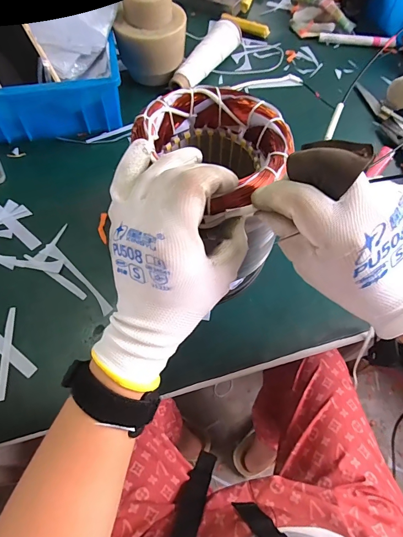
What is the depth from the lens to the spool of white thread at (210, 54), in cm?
58.8
